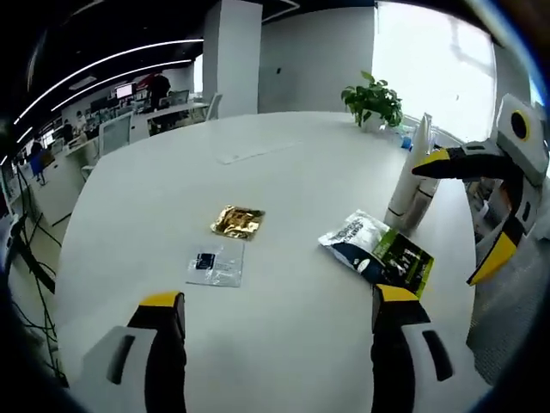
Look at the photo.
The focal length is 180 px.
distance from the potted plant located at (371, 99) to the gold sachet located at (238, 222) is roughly 92.9cm
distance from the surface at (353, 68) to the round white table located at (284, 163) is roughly 251.6cm
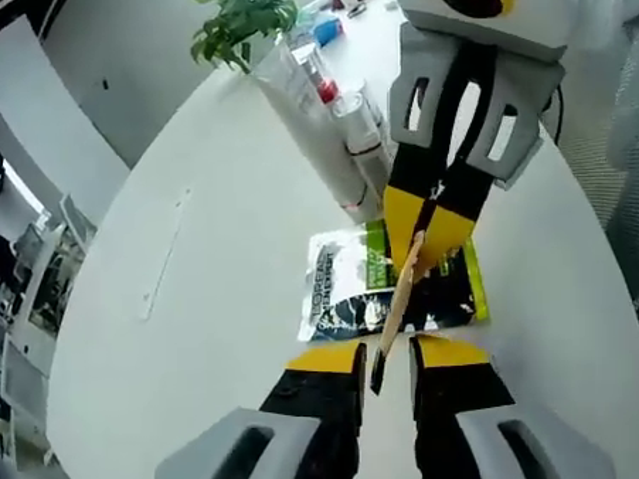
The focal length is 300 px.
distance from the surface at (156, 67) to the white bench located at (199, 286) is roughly 289.7cm
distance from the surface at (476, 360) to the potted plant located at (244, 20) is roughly 98.5cm
